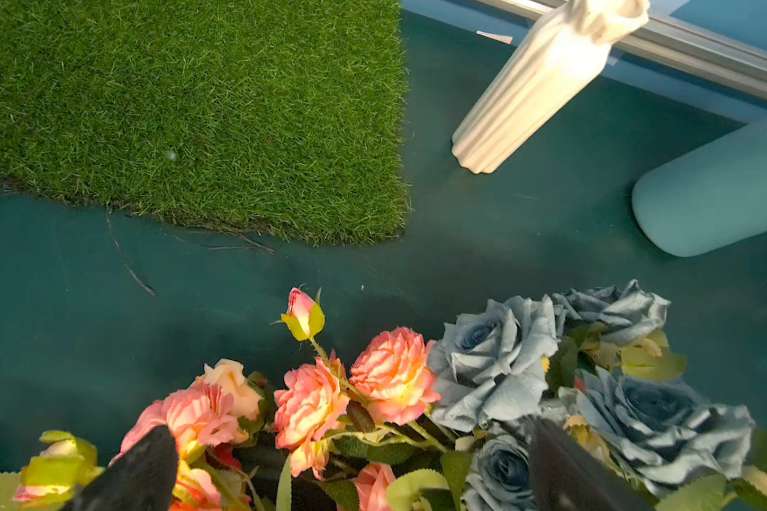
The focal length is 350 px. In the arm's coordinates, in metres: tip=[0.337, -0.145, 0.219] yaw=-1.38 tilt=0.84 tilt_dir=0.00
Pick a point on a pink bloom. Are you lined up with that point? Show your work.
Pink bloom: pixel (391, 376)
Spot straight below the gripper: (306, 390)
Gap right in the picture: about 0.058 m
Gap up in the picture: about 0.007 m
Picture right, in the arm's axes = (cos(yaw), sin(yaw)) = (cos(-1.38), sin(-1.38)) = (0.190, -0.982)
Picture up, in the arm's axes = (-sin(yaw), cos(yaw)) = (0.982, 0.190)
Move = gap right * picture right + gap up * picture up = 0.058 * (0.190, -0.982) + 0.007 * (0.982, 0.190) = (0.018, -0.056) m
Goal = tip + move = (0.337, -0.145) + (0.018, -0.056) = (0.355, -0.201) m
Distance to move = sqrt(0.018^2 + (-0.056)^2) = 0.059 m
Lined up (within 0.02 m)? 0.059 >= 0.02, so no
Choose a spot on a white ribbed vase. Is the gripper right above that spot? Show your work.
White ribbed vase: pixel (557, 61)
Spot straight below the gripper: (306, 390)
Gap right in the picture: about 0.155 m
Gap up in the picture: about 0.195 m
Picture right, in the arm's axes = (cos(yaw), sin(yaw)) = (cos(-1.38), sin(-1.38)) = (0.190, -0.982)
Picture up, in the arm's axes = (-sin(yaw), cos(yaw)) = (0.982, 0.190)
Move = gap right * picture right + gap up * picture up = 0.155 * (0.190, -0.982) + 0.195 * (0.982, 0.190) = (0.221, -0.115) m
Goal = tip + move = (0.337, -0.145) + (0.221, -0.115) = (0.558, -0.260) m
Distance to move = sqrt(0.221^2 + (-0.115)^2) = 0.249 m
Lined up (within 0.02 m)? 0.249 >= 0.02, so no
